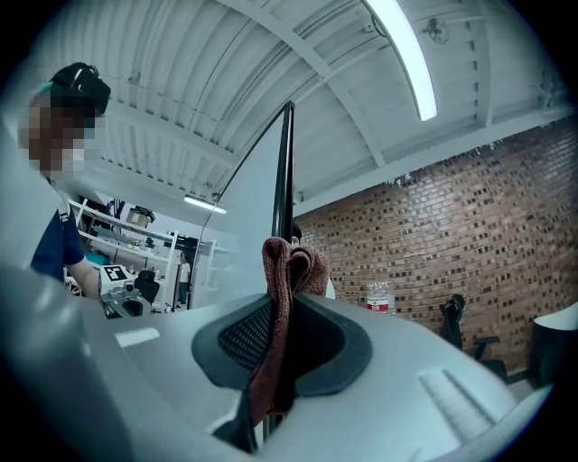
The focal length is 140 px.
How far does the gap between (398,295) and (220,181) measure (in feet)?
9.25

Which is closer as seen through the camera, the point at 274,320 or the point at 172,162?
the point at 274,320

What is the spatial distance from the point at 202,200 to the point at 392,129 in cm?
282.1

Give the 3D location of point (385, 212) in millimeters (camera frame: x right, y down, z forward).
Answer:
(1117, -197, 1324)

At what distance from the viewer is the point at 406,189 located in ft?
3.89

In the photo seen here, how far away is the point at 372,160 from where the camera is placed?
1.55 m

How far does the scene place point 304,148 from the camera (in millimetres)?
1539

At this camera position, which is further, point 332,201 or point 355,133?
point 332,201

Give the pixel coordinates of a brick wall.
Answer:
(452, 226)

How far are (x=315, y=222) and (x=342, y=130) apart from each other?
1263 millimetres

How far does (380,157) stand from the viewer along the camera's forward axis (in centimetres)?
138.1

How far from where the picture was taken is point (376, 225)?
1375 millimetres

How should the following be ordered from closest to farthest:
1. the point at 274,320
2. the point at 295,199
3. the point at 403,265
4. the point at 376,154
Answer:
the point at 274,320 < the point at 403,265 < the point at 376,154 < the point at 295,199

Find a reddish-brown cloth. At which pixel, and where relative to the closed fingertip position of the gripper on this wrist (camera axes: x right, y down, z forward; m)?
[287, 272], offset (0.008, -0.022, -0.009)

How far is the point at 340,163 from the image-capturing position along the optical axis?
170.3 cm

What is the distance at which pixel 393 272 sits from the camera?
112.3cm

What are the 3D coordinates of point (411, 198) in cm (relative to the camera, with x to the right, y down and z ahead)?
(134.8, -33.4, 113.5)

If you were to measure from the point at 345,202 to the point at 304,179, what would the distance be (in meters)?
0.74

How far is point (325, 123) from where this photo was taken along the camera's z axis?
120.7 centimetres
